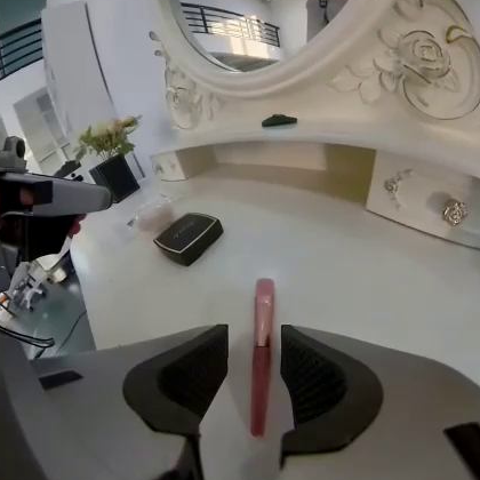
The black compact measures 6 cm across.
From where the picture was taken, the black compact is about 17 cm away.
